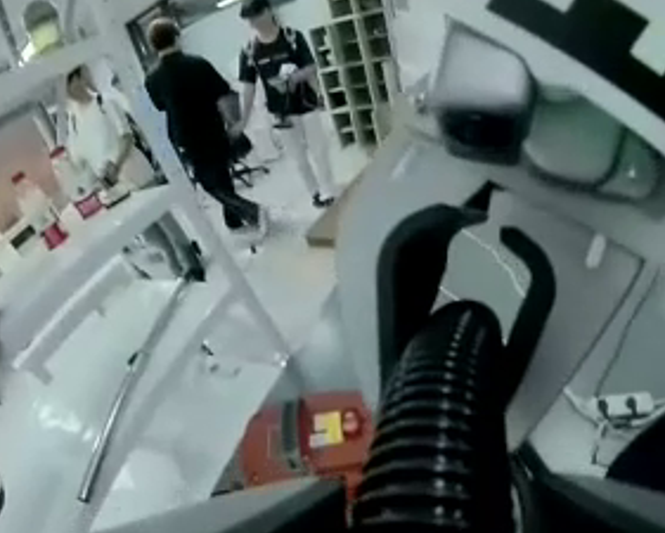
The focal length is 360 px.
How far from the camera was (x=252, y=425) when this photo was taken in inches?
25.21

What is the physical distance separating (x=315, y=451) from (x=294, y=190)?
3103mm

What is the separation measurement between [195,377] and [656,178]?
178.3cm

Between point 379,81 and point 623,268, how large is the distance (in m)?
3.60

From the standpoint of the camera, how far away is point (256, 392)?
1408 millimetres

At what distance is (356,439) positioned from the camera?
56.5cm

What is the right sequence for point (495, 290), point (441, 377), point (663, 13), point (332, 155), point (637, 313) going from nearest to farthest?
point (663, 13)
point (441, 377)
point (637, 313)
point (495, 290)
point (332, 155)

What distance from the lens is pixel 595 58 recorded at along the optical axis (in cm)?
5.6

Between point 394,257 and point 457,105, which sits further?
point 394,257

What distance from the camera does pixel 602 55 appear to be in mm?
55

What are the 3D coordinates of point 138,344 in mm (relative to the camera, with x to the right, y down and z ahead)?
(-607, 227, 1080)

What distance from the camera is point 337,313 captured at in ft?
4.79

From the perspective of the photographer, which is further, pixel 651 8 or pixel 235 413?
pixel 235 413

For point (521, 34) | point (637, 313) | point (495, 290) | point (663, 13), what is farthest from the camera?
point (495, 290)

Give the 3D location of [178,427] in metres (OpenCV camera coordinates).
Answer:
(-0.664, 0.644, 1.409)

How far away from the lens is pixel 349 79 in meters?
3.37

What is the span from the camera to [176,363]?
0.99m

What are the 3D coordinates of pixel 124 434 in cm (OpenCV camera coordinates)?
(-55.1, 40.6, 83.9)

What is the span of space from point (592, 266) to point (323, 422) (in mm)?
591

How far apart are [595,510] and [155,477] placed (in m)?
1.61

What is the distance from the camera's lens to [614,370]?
81.0 centimetres

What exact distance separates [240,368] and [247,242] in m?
1.51

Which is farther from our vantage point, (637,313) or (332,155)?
(332,155)
